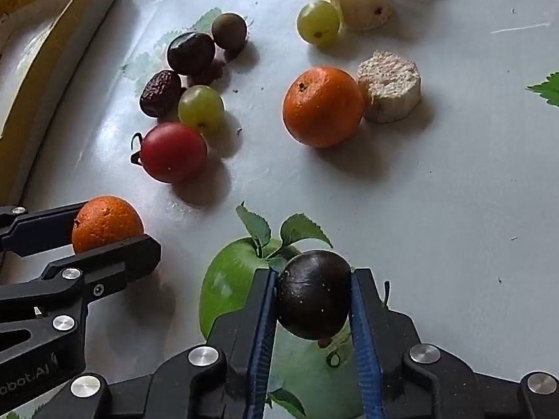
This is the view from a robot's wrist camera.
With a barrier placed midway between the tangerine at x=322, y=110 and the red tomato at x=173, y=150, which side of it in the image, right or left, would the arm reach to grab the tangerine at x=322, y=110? right
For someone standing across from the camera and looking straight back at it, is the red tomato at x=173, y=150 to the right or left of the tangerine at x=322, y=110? right
